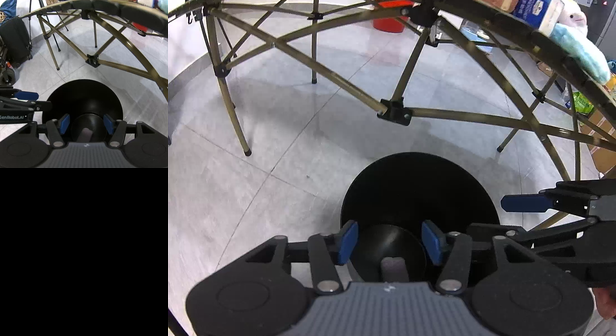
Depth estimate for the surface at column 69, row 64, please.
1) 0.78 m
2) 0.49 m
1) 0.78 m
How far away from the viewer does the surface at column 13, row 117 sit?
1) 0.17 m
2) 0.02 m
3) 0.04 m
4) 0.08 m
4) 0.08 m
distance camera the surface at column 32, row 109
1) 0.06 m
2) 0.11 m
2) 0.11 m
What depth would a depth sensor at the camera report for the surface at column 74, row 146?
1) 0.03 m
2) 0.10 m
3) 0.01 m
4) 0.05 m
4) 0.05 m
the trolley at column 15, row 41 further from lens than the surface at column 127, row 109
1) Yes
2) No
1) Yes
What's the depth of the surface at column 67, row 55 in this frame?
1) 1.71 m
2) 0.86 m
2) 0.86 m
